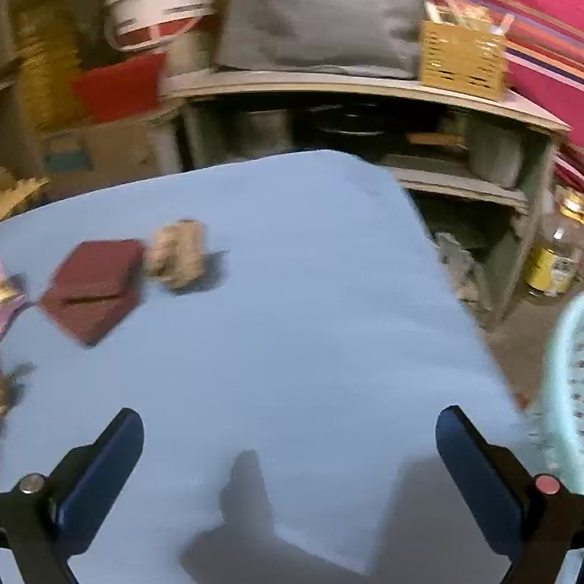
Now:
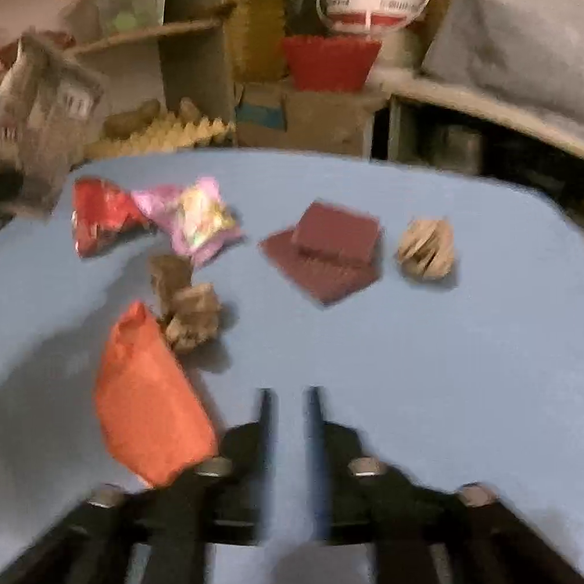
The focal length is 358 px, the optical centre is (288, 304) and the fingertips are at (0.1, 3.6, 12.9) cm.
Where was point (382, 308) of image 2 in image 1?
[144, 327]
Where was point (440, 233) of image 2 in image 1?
[180, 236]
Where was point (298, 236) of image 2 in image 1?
[57, 287]
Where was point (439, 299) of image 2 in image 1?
[202, 298]
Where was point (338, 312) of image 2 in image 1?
[103, 346]
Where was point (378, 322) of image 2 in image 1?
[139, 346]
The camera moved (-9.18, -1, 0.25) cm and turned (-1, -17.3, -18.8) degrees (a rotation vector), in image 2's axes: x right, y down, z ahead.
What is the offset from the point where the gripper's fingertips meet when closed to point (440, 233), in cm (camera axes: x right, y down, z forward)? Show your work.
Same point in image 1: (180, 236)
Lens distortion: too large to triangulate
Estimated depth ≈ 23.9 cm
Right of the camera ≈ 11.0 cm
Down from the camera ≈ -5.2 cm
Offset = (right, down, depth) - fingertips = (11.0, -5.2, 23.9) - (0.1, 3.6, 12.9) = (10.9, -8.8, 11.0) cm
Between the fingers? no
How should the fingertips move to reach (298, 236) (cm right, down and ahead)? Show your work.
Same point in image 1: (57, 287)
Lens distortion: too large to triangulate
Estimated depth ≈ 26.6 cm
Right of the camera = (x - centre x) × depth / focal length = (298 - 288) × 26.6 / 358 = 0.7 cm
Down from the camera = (y - centre y) × depth / focal length = (236 - 304) × 26.6 / 358 = -5.1 cm
Offset = (right, down, depth) - fingertips = (0.7, -5.1, 26.6) - (0.1, 3.6, 12.9) = (0.6, -8.7, 13.7) cm
Between the fingers? no
